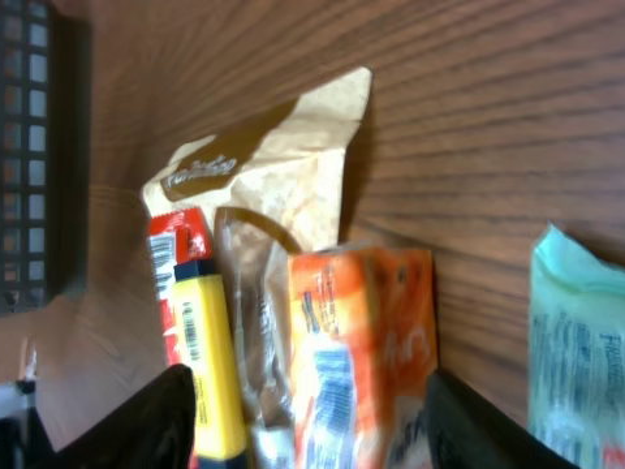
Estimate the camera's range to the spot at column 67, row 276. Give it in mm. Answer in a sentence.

The depth of the spot at column 67, row 276 is 493 mm.

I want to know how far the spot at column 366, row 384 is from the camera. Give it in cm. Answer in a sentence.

The spot at column 366, row 384 appears at a camera distance of 11.1 cm.

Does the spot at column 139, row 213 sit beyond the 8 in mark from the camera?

yes

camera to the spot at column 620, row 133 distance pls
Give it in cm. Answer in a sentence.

The spot at column 620, row 133 sits 11.2 cm from the camera.

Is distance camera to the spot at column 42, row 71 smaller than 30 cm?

no

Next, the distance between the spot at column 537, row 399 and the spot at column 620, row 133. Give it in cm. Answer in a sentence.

The distance from the spot at column 537, row 399 to the spot at column 620, row 133 is 7.4 cm.

